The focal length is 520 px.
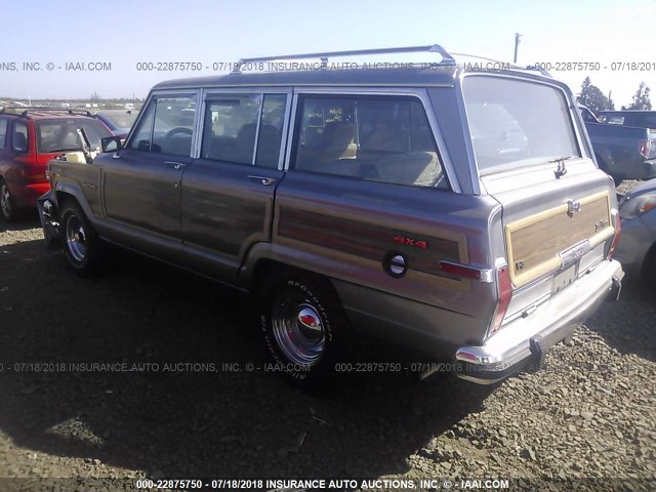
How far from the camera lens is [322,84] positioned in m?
3.16

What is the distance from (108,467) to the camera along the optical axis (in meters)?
2.70

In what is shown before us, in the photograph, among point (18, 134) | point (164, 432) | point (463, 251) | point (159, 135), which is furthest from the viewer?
point (18, 134)

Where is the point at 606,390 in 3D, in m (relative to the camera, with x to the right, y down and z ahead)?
(1.83, 0.95, 3.41)

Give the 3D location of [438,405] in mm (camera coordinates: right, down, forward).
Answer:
(698, 1010, 3277)

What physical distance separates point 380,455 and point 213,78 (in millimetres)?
2896

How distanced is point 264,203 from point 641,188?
13.0ft

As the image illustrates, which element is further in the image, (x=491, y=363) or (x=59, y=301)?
(x=59, y=301)

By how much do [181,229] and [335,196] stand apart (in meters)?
1.55

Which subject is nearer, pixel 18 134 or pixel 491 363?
pixel 491 363

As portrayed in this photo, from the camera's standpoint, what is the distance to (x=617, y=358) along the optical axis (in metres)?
3.79

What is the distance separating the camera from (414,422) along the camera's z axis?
311 centimetres

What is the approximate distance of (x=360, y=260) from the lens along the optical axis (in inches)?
110

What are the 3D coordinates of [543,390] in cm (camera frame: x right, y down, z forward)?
(143, 95, 342)

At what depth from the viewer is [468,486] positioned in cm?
260

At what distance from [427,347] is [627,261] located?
123 inches

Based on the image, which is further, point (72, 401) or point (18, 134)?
point (18, 134)

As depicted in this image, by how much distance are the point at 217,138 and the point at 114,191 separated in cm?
134

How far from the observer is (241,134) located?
3.67 meters

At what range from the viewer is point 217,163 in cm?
376

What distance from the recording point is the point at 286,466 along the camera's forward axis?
8.95 feet

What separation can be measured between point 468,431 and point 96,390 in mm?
2366

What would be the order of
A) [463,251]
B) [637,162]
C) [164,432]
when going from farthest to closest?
[637,162], [164,432], [463,251]
